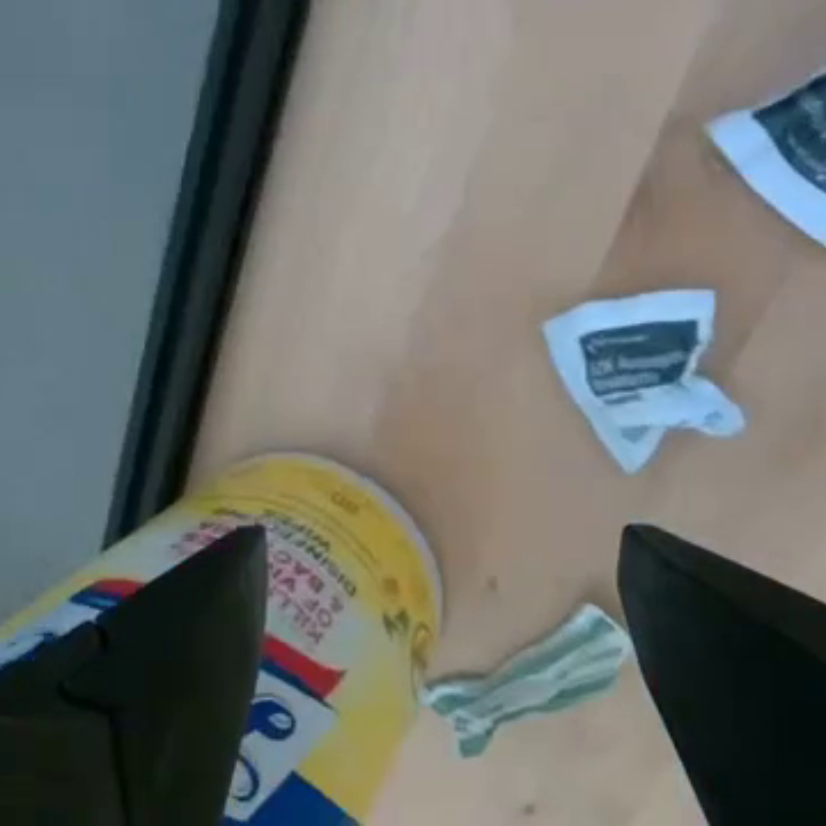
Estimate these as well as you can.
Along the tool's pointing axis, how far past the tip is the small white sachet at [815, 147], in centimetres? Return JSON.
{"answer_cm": 10.3}
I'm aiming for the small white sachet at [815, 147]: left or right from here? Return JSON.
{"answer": "right"}
